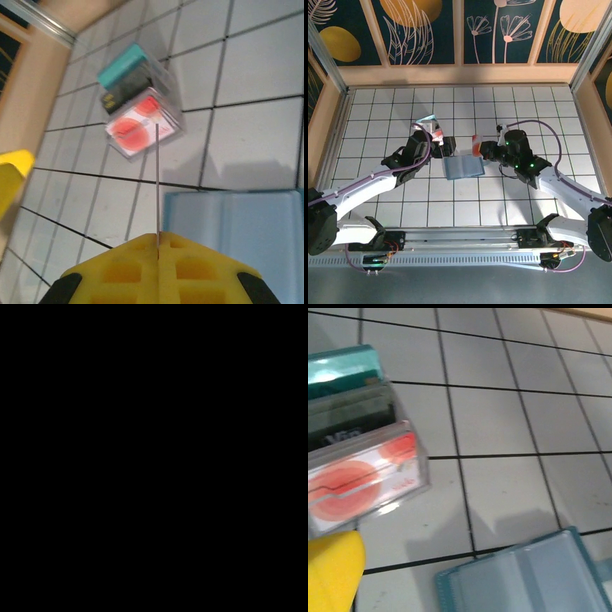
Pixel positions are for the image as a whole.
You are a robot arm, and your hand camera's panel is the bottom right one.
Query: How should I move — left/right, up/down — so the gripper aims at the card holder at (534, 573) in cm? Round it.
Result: The offset is 3 cm to the right and 15 cm down.
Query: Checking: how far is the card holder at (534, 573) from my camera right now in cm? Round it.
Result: The camera is 26 cm from the card holder at (534, 573).
